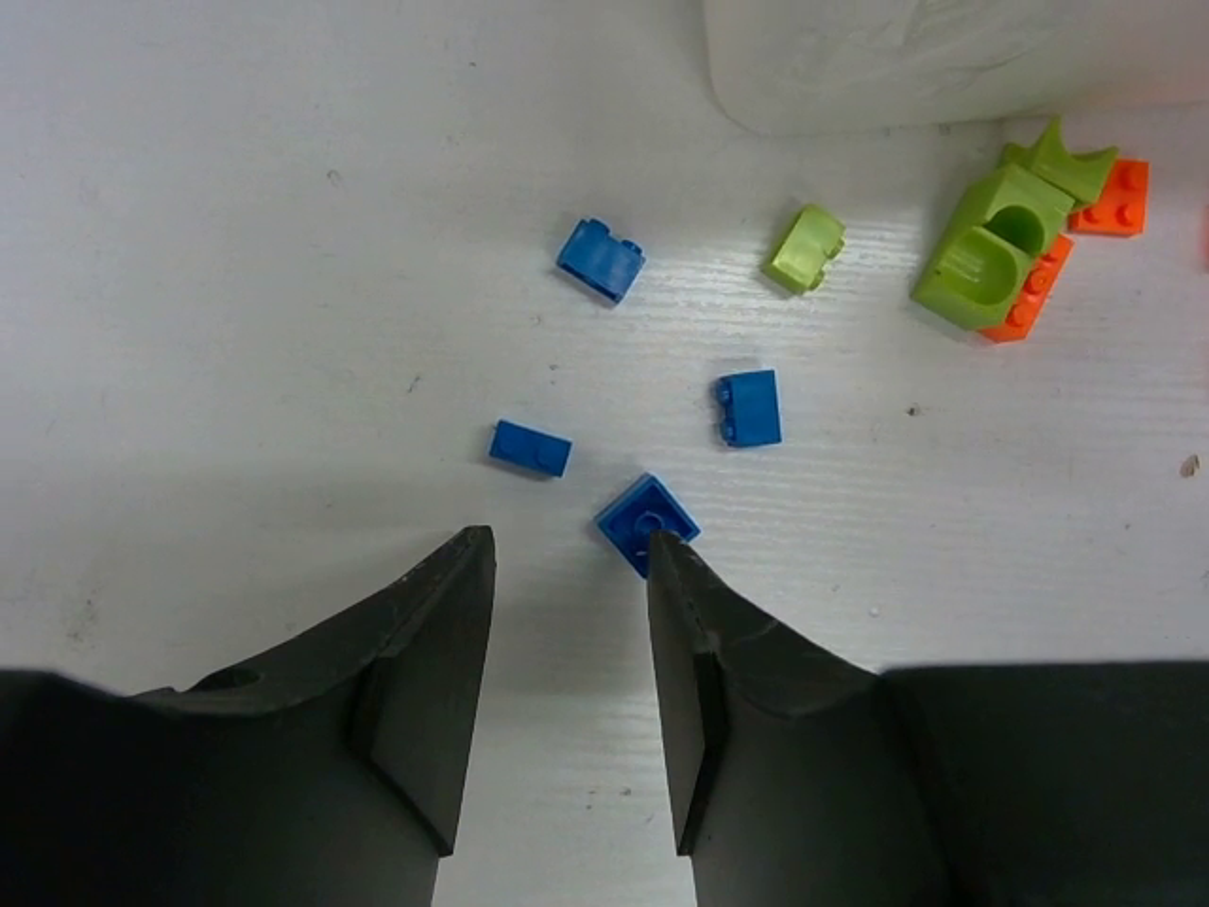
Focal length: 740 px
Q: To hold on to the green block at (1081, 174) for as long as possible while panning, which way should the camera go, right or left?
A: right
Q: In the horizontal range covered by the blue brick at (518, 444) and the green block at (1081, 174), is the blue brick at (518, 444) at the right or left end?
A: left
Q: Using screen coordinates where y increases downward, is the dy needed to move a cursor from the green block at (1081, 174) to the blue lego at (648, 509) negative or positive?
A: positive
Q: In this photo, which way should my eyes move to go from the blue brick at (518, 444) to the small lime green lego at (813, 240), right or left?
A: right
Q: Compared with the blue brick at (518, 444), does the small lime green lego at (813, 240) have more room between it and the photo's top edge?
A: no
